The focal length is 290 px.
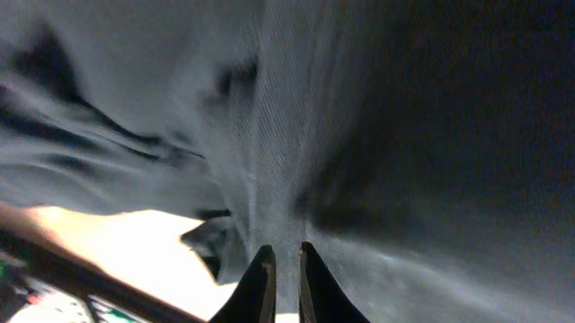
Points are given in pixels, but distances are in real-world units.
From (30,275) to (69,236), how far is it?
0.066 m

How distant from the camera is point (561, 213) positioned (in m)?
0.087

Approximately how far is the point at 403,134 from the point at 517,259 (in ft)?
0.197

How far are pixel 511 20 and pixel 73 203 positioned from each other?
0.211 m

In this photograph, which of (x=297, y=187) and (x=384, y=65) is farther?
(x=297, y=187)

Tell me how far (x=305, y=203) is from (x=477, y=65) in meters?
0.073

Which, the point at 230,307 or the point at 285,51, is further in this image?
the point at 285,51

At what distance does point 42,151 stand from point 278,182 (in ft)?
0.401

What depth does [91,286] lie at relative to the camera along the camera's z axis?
288 millimetres

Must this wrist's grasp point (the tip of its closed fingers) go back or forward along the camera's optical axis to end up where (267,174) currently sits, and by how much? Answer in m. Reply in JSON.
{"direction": "forward", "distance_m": 0.018}

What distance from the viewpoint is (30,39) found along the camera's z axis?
0.402ft

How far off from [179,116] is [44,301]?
31.9 cm

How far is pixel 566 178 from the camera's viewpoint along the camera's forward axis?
0.268 feet

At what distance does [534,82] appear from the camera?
2.85 inches

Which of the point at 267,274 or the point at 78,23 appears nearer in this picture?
the point at 267,274

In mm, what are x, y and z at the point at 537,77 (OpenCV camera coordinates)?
(63, -21, 72)

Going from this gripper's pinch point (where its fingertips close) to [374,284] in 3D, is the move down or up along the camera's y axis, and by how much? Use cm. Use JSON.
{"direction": "down", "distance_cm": 2.1}

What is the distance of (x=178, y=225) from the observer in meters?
0.199

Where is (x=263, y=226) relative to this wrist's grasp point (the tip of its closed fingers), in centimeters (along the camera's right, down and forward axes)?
(-0.9, -0.6, 3.2)

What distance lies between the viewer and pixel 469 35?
7.2cm

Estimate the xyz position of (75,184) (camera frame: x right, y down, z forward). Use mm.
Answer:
(-113, 13, 156)

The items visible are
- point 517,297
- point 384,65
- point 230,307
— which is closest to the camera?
point 230,307

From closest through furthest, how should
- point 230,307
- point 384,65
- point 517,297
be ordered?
point 230,307 < point 384,65 < point 517,297

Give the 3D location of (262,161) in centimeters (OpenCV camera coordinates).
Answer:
(-0.8, 0.1, 11.0)

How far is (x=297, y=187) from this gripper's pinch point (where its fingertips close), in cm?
3.2

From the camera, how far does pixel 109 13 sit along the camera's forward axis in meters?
0.103

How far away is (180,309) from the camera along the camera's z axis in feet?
0.895
